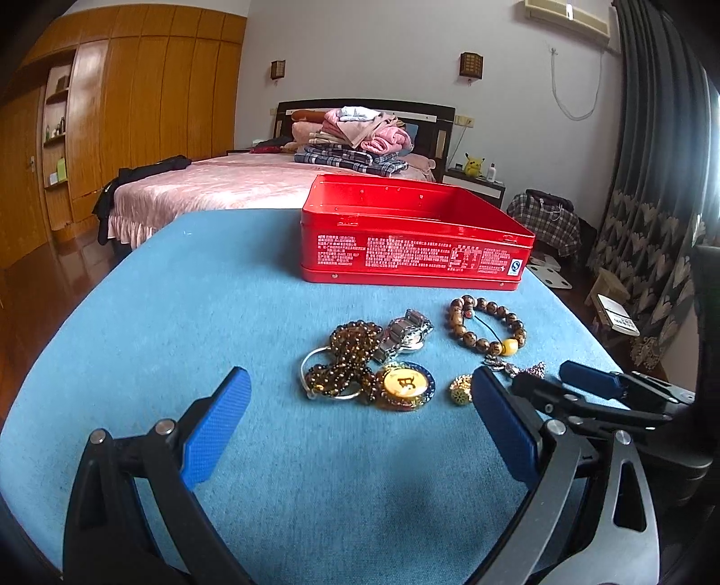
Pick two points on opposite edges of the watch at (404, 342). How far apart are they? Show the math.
True size ≈ 2.7 cm
Edges: (385, 328), (416, 350)
Size in pixels = √((416 − 385)² + (350 − 328)²) = 38 px
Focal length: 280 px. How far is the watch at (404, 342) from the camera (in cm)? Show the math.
Depth = focal length × true size / size in pixels = 280 × 2.7 / 38 = 19.9 cm
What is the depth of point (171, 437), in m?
0.058
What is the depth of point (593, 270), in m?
1.576
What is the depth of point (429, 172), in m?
1.984
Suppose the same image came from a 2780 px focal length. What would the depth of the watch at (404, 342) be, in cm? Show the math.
Depth = focal length × true size / size in pixels = 2780 × 2.7 / 38 = 197.5 cm
